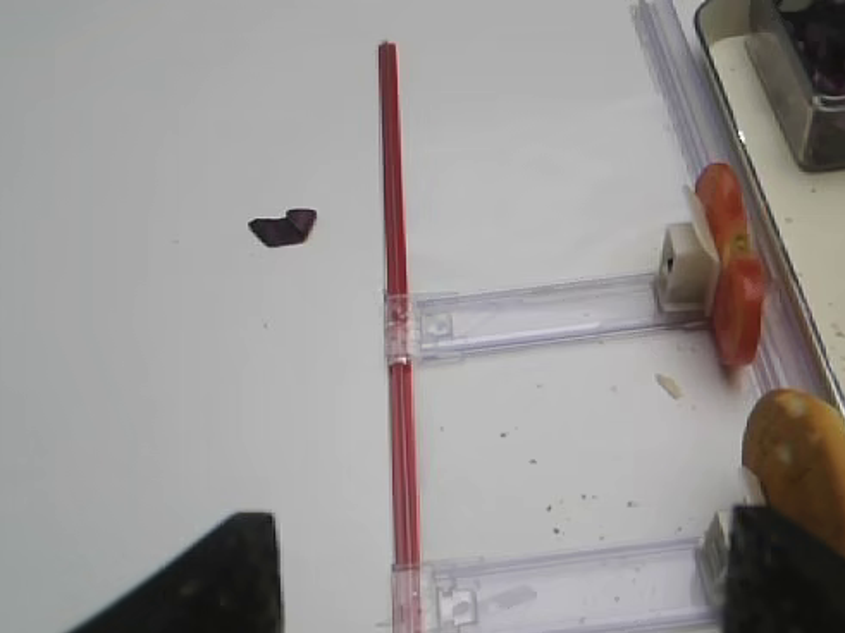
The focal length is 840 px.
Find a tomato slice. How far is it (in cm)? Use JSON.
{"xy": [739, 300], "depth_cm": 34.6}
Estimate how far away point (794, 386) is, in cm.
37.4
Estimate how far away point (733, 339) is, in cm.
35.7
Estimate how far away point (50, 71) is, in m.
0.545
